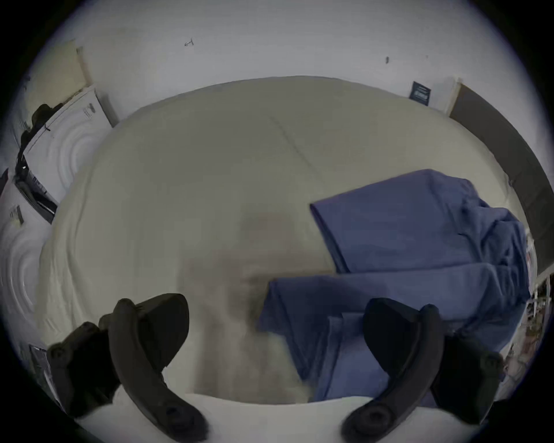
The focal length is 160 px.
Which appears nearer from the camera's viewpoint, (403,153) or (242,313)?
(242,313)

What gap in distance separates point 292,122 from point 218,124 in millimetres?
131

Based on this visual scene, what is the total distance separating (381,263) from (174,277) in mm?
161

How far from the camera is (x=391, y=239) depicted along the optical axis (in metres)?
0.112

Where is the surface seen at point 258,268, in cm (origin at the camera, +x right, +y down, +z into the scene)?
(-1.4, 3.3, 11.4)

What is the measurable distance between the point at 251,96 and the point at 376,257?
44.8cm

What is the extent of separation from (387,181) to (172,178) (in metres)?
0.253

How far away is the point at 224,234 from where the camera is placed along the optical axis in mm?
130

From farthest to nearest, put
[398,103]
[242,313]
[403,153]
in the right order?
[398,103] → [403,153] → [242,313]

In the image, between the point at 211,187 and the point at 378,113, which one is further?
the point at 378,113

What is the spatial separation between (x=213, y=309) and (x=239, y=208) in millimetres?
85

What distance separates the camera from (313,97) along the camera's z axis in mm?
318

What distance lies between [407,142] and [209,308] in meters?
0.364

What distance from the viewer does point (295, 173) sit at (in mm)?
163

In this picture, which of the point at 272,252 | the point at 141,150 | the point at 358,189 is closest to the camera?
the point at 272,252

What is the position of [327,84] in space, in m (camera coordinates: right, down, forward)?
(0.182, -0.504, 0.439)

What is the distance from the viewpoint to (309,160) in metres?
0.173

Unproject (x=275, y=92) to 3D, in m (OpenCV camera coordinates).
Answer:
(-0.005, -0.352, 0.352)

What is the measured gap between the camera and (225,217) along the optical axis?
0.453 ft

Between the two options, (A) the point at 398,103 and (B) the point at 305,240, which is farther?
(A) the point at 398,103

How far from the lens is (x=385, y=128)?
23.0 cm

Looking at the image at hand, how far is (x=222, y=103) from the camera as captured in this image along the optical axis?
321 millimetres

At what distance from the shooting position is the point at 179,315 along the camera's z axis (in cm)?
6.5
